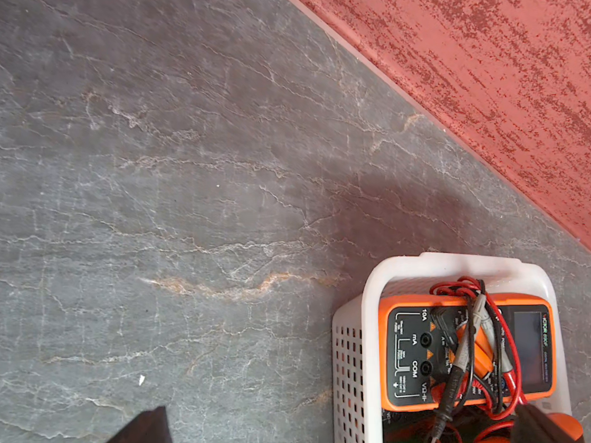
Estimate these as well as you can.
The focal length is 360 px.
Distance from the fingertips to the orange multimeter seen at (420, 319): 179 millimetres.
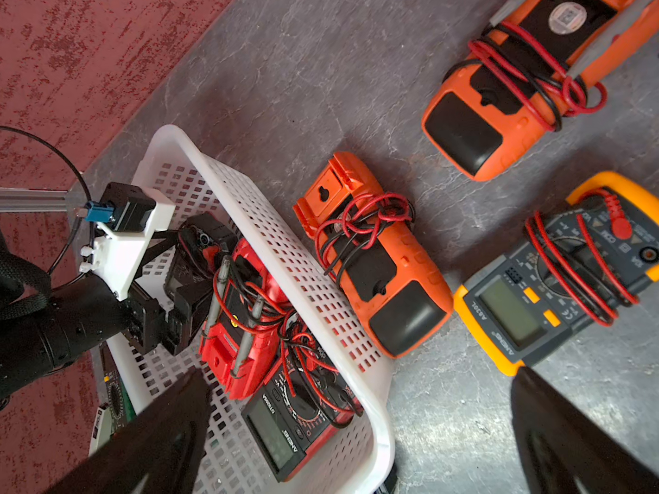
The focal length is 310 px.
Distance from the fingertips to the yellow multimeter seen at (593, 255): 177 millimetres.
